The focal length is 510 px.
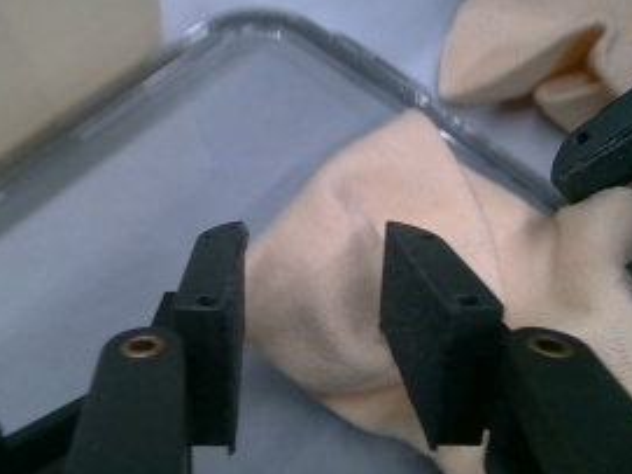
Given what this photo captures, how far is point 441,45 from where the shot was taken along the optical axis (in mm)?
185

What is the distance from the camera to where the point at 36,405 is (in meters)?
0.119

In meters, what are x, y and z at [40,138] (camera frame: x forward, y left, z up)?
(0.149, 0.085, 0.031)

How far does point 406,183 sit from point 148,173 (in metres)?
0.078

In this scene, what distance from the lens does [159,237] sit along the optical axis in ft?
0.465

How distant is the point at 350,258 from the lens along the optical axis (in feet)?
0.335

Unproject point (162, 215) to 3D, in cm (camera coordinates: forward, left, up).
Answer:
(14.5, 4.5, 0.6)

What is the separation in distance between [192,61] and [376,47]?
6.5cm

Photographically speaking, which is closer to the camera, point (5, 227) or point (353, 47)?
point (5, 227)

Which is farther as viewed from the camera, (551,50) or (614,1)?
(614,1)

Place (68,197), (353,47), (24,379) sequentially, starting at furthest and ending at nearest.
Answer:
(353,47) → (68,197) → (24,379)

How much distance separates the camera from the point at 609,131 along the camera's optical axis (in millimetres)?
123

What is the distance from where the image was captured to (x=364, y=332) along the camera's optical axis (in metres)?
0.101

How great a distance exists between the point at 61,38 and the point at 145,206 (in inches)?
2.05

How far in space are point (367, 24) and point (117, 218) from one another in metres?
0.113

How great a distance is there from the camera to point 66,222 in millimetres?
141

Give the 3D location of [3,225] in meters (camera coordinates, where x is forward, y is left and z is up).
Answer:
(0.139, 0.092, 0.003)

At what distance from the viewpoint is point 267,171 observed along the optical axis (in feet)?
0.507

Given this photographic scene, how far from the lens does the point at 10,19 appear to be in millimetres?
118

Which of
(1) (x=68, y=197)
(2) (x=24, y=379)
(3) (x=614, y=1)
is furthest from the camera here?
(3) (x=614, y=1)

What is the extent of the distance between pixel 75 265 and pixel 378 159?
3.43 inches

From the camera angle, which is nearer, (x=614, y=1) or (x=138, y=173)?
(x=138, y=173)

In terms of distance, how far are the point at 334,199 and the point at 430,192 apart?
1.13 inches
